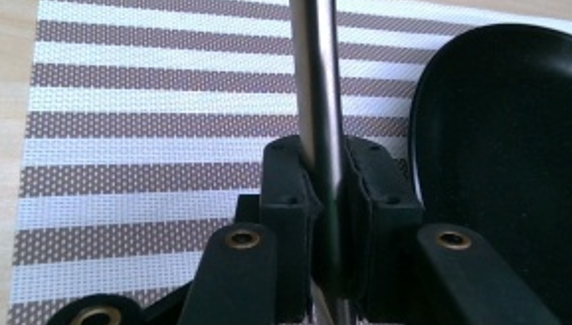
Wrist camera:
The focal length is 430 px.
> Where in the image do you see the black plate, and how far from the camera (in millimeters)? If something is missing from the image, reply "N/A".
(561, 161), 209 millimetres
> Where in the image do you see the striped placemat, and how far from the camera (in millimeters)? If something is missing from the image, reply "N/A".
(155, 94), 174 millimetres
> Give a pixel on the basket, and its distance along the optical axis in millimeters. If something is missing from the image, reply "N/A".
N/A
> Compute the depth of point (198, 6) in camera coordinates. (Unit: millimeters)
Judging by eye, point (198, 6) is 203 millimetres from the camera.
